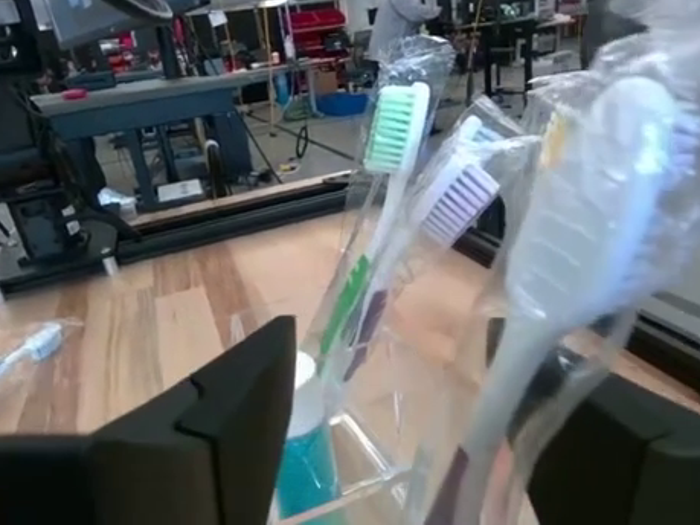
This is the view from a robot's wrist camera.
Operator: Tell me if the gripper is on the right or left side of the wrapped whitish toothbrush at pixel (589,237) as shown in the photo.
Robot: Left
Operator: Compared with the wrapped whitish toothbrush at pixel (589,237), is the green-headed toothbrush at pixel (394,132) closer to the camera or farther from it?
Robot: Farther
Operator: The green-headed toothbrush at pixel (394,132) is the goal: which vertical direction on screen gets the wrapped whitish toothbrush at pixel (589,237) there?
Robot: Up
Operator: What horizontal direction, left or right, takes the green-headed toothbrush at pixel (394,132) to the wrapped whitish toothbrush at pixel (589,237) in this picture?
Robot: Right
